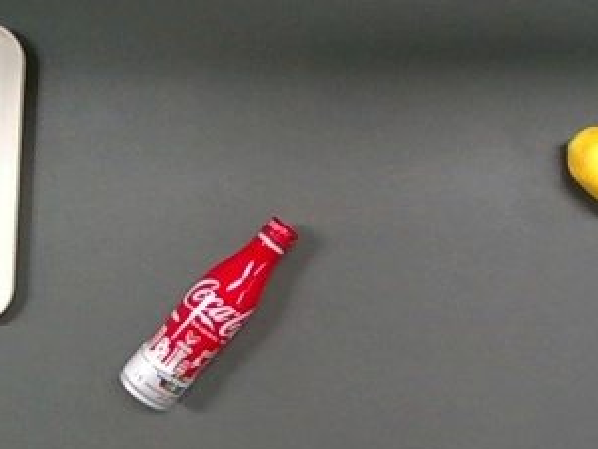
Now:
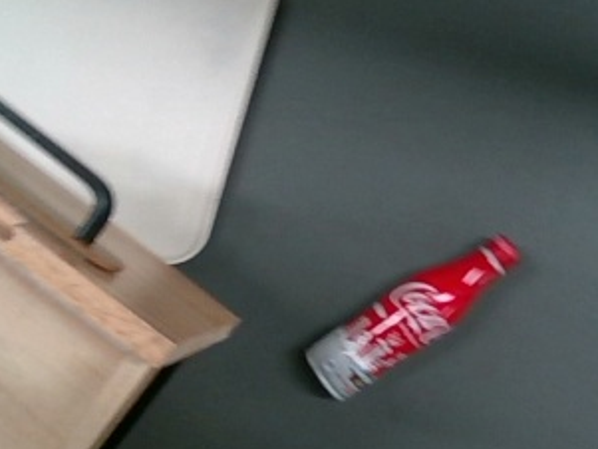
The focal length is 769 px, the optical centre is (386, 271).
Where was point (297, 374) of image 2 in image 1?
[118, 397]
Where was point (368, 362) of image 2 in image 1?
[173, 366]
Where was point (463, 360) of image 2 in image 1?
[277, 346]
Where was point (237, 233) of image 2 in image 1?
[40, 278]
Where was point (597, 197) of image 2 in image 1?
[362, 161]
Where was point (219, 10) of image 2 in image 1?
out of view
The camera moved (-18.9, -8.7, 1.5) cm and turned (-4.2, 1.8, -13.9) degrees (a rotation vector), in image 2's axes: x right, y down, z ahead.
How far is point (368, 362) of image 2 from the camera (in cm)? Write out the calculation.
Same point in image 1: (173, 366)
Lens distortion: small
Without the rotation = (173, 366) rotated by (4.2, -1.8, 13.9) degrees = (138, 253)
Disparity in x = 138 - 368 = -230 px
Pixels from centre = 138 - 386 = -248 px
Depth = (focal length * move right - pixels from centre * move ahead) / disparity = (769 * (-18.9) - (-248) * 1.5) / (-230) = (-14534.1 - (-372)) / (-230) = -14162.1 / (-230) = 61.6 cm
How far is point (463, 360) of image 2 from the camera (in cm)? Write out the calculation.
Same point in image 1: (277, 346)
Lens distortion: small
Without the rotation = (277, 346) rotated by (4.2, -1.8, 13.9) degrees = (245, 259)
Disparity in x = 245 - 463 = -218 px
Pixels from centre = 245 - 386 = -141 px
Depth = (focal length * move right - pixels from centre * move ahead) / disparity = (769 * (-18.9) - (-141) * 1.5) / (-218) = (-14534.1 - (-211.5)) / (-218) = -14322.6 / (-218) = 65.7 cm
